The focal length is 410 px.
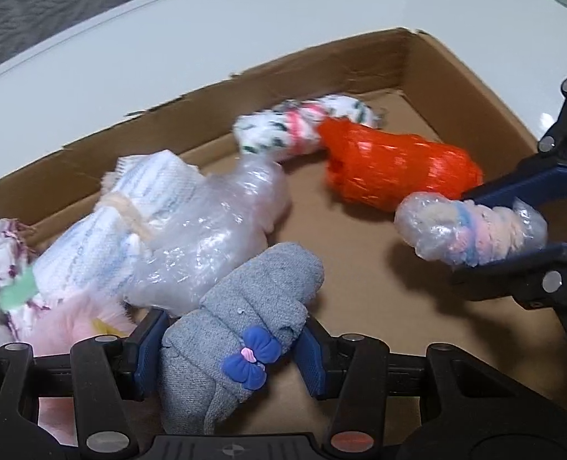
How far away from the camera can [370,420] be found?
70mm

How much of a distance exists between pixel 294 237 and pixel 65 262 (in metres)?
0.102

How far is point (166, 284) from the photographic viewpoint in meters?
0.150

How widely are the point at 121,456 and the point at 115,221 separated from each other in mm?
118

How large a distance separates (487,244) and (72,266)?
0.517 ft

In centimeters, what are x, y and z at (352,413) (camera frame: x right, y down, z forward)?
(1.4, 3.5, 7.4)

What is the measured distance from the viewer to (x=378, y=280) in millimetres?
186

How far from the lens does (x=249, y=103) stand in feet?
0.654

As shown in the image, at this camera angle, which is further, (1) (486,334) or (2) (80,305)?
(1) (486,334)

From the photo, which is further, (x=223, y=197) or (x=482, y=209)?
(x=223, y=197)

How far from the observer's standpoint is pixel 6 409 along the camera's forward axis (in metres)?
0.057

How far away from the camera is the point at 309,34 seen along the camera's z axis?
0.281m

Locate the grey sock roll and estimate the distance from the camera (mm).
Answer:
(249, 321), 127 mm

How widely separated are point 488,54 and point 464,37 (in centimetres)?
2.4

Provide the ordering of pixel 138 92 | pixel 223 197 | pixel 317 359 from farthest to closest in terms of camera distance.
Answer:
pixel 138 92
pixel 223 197
pixel 317 359

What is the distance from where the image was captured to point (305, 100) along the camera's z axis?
21.0 cm

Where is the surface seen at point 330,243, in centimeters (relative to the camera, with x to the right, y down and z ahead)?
(2.2, 0.6, 19.3)

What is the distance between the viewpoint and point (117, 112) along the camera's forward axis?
0.808 feet
